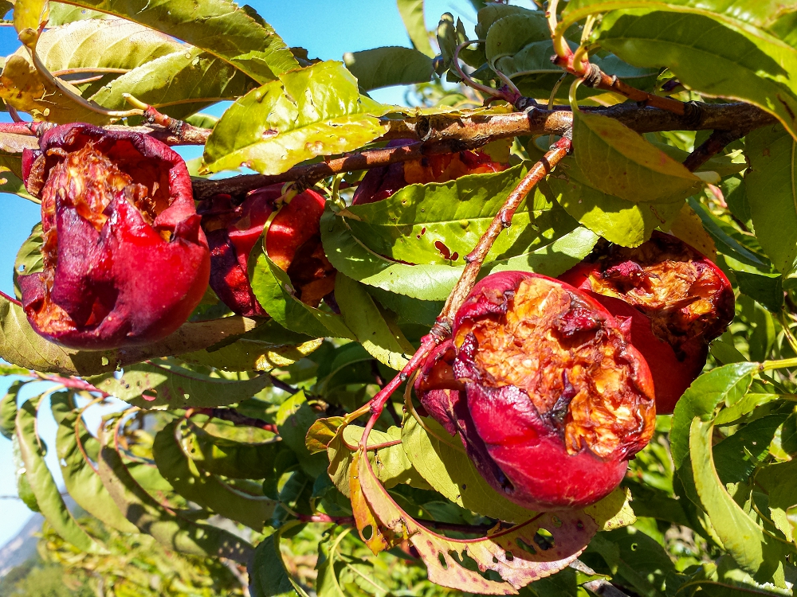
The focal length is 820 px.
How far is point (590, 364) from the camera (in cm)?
20.5
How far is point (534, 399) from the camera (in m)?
0.197
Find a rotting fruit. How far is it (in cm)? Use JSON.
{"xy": [539, 391], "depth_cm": 19.9}
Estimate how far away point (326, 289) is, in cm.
28.3
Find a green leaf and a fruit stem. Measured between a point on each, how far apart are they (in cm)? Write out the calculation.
Green leaf: pixel (455, 220), depth ≈ 24.6 cm
Fruit stem: pixel (467, 279), depth ≈ 20.7 cm
Difference across the image ≈ 1.9 cm
Depth difference = 24.6 − 20.7 = 3.9 cm
Straight-line distance = √(difference across the image² + depth difference²) = √(1.9² + 3.9²) = 4.3 cm
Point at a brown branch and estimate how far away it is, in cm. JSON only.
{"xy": [484, 134], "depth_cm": 23.5}
